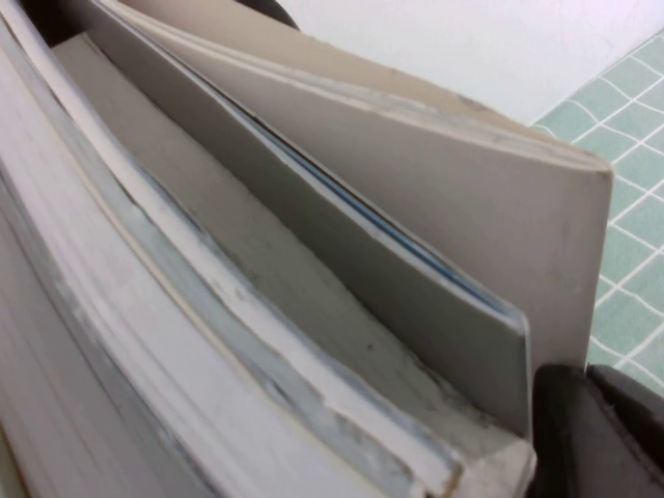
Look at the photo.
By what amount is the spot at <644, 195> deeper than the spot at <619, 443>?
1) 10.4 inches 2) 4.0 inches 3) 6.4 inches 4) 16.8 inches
4) 16.8 inches
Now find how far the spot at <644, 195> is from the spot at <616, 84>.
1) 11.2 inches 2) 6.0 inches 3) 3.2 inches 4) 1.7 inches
2) 6.0 inches
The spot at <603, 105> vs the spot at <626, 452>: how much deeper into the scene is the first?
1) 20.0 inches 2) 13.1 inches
1) 20.0 inches
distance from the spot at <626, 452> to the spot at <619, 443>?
0.1 inches
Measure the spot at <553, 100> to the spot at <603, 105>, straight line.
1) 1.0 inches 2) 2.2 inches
2) 2.2 inches
